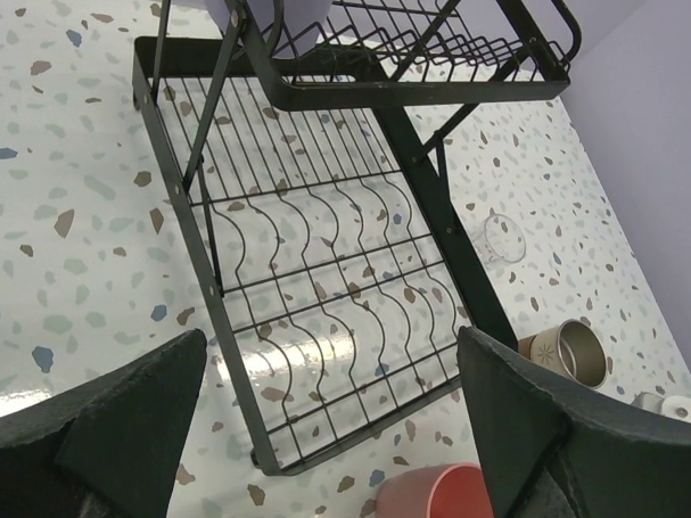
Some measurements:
Can you tell how far the spot at (27, 99) is from the camera?
A) 43.9 in B) 26.7 in C) 9.9 in D) 16.3 in
D)
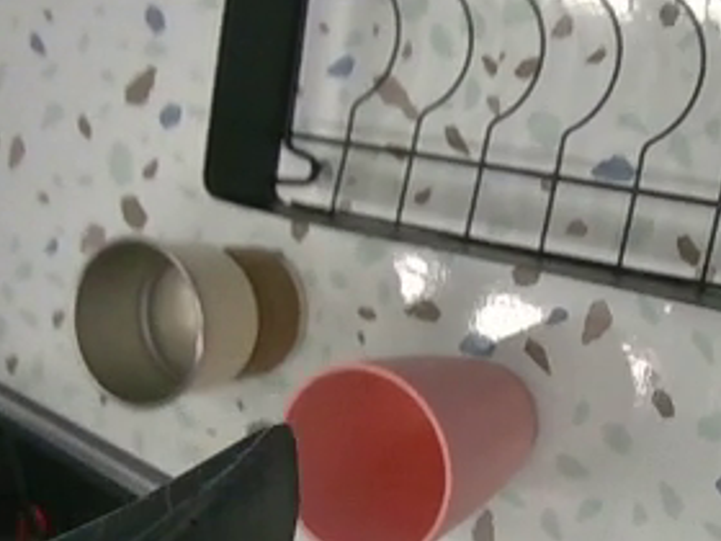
Can you tell how far the spot at (410, 176) is from the camera?
A) 37.0 in B) 19.1 in C) 71.9 in D) 9.8 in
B)
